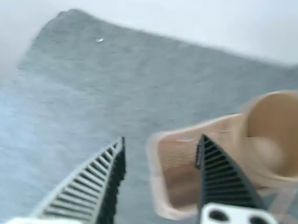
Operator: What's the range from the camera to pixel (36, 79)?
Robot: about 43.5 centimetres
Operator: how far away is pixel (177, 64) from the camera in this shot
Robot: about 42.1 centimetres
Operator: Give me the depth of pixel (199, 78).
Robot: about 40.7 centimetres
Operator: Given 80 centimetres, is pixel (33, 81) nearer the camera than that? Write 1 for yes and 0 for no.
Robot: 1
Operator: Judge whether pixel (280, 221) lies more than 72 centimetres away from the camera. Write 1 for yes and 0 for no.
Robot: 0
